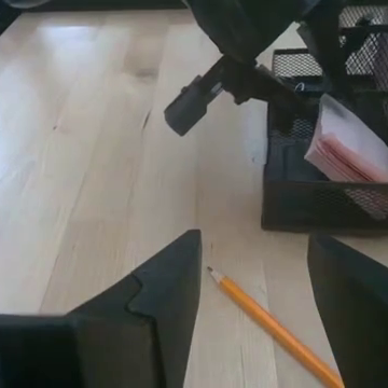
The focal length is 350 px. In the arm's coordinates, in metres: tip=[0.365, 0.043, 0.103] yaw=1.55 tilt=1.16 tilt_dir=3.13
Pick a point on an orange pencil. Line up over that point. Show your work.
Orange pencil: pixel (269, 323)
Spot straight below the gripper: (248, 377)
Error right in the picture: about 0.013 m
Error up in the picture: about 0.027 m
Picture right, in the arm's axes = (cos(yaw), sin(yaw)) = (cos(1.55), sin(1.55)) = (0.021, 1.000)
Picture up, in the arm's axes = (-sin(yaw), cos(yaw)) = (-1.000, 0.021)
Move = error right * picture right + error up * picture up = 0.013 * (0.021, 1.000) + 0.027 * (-1.000, 0.021) = (-0.027, 0.014) m
New position = tip + move = (0.365, 0.043) + (-0.027, 0.014) = (0.338, 0.057) m
Length of the move = sqrt((-0.027)^2 + 0.014^2) = 0.030 m
Already lined up (within 0.02 m)? 0.030 >= 0.02, so no
